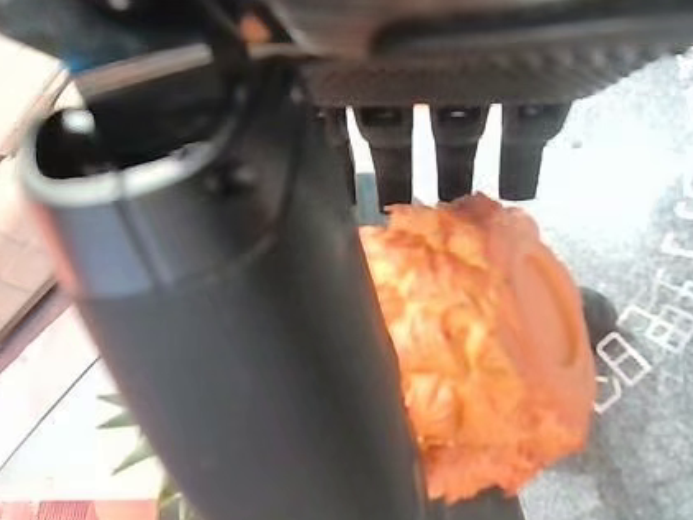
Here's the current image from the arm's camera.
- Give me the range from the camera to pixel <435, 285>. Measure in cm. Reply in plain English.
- Pixel <435, 285> lies at roughly 12.2 centimetres from the camera.
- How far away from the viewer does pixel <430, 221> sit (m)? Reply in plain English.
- The distance from the camera to pixel <430, 221> is 0.127 metres.
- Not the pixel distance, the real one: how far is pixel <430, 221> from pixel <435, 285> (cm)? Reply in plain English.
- From pixel <430, 221> to pixel <435, 285> it is 1.7 centimetres.
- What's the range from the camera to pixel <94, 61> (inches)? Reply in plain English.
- From the lens, pixel <94, 61> is about 2.1 inches away.
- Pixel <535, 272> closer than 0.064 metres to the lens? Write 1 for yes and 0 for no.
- 0
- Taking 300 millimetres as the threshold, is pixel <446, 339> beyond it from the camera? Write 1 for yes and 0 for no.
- 0
